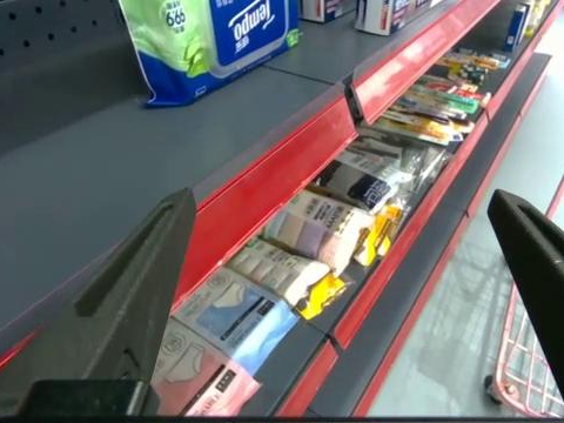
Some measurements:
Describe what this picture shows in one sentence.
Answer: Two dark gripper fingers reach toward grey store shelves with red edges that hold packaged goods, with part of a wire cart on the floor at the right.
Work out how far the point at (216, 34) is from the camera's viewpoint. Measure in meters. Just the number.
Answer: 0.311
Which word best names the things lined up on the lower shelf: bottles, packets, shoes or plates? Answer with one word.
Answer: Packets
